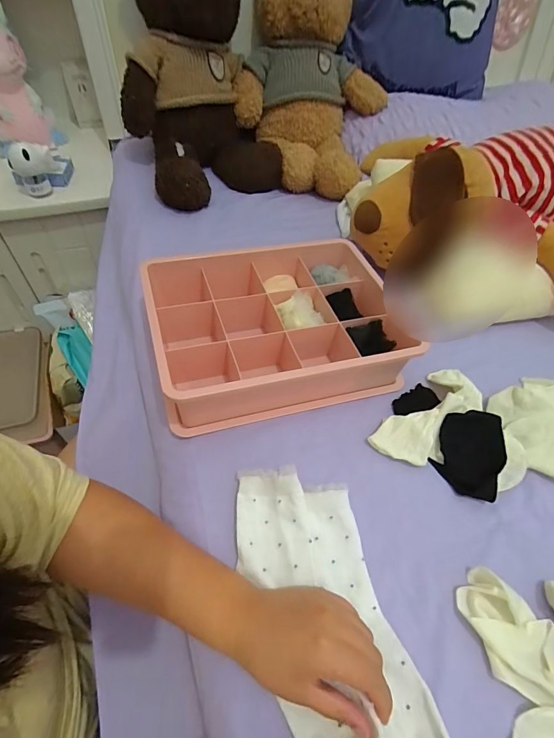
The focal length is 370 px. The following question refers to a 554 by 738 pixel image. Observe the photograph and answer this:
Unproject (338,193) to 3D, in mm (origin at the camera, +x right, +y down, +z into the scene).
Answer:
(115, -327, 726)

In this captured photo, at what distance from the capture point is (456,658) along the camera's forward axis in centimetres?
29.8

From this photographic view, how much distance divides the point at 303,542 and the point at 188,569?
0.356 ft

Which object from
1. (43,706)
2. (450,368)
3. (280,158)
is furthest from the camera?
(280,158)

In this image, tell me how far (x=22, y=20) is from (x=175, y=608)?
119.4cm

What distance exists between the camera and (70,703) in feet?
1.065

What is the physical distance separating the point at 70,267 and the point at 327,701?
89.4 centimetres

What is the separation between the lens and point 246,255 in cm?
50.6

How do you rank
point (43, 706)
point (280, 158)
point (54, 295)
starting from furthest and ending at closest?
point (54, 295) → point (280, 158) → point (43, 706)

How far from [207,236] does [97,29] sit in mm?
467

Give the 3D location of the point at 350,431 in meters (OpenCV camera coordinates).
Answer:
(0.083, 0.074, 0.417)

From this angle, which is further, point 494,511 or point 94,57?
point 94,57

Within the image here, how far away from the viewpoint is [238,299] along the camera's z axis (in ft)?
1.520

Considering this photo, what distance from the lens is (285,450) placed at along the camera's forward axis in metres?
0.398

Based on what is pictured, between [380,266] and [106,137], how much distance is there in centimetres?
73.2

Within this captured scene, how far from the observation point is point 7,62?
2.304 ft

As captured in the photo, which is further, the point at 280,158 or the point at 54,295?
the point at 54,295

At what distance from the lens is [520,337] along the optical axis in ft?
1.820

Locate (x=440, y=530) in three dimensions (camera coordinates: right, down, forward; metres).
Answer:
(0.165, 0.166, 0.365)

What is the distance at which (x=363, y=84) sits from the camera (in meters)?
0.753

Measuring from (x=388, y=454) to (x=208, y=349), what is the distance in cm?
23.0

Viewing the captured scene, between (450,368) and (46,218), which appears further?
(46,218)

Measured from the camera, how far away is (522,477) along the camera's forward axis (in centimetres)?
40.5
